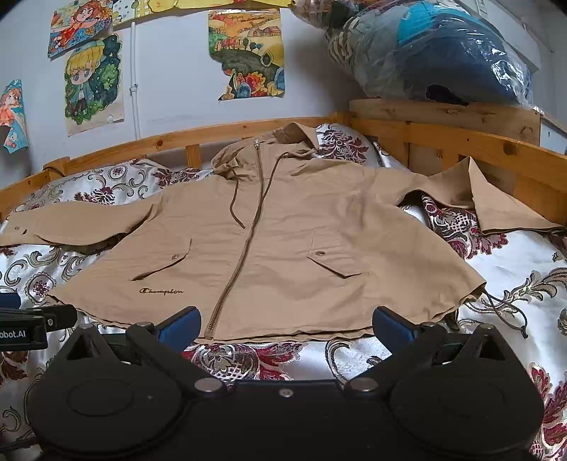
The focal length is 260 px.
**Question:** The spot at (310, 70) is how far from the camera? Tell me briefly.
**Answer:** Maybe 82.4 cm.

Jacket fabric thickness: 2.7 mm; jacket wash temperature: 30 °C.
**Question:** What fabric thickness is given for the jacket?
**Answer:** 2.7 mm

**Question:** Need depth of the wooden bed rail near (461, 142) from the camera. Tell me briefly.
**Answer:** It's roughly 42.3 cm from the lens.

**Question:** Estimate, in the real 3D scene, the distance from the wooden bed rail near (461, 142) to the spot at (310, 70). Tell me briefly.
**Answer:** 65.5 cm

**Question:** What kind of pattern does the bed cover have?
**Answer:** It has dark red flowers and dark swirling, leafy scrolls on a pale background.

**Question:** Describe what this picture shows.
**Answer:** A tan Champion jacket lies with its sleeves out on a patterned bed with a wooden frame, with colorful drawings on the wall behind and a black gripper with blue pads in front.

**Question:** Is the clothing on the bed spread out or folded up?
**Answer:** Spread out flat

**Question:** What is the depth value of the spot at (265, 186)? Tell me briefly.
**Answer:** That's 62.2 cm.

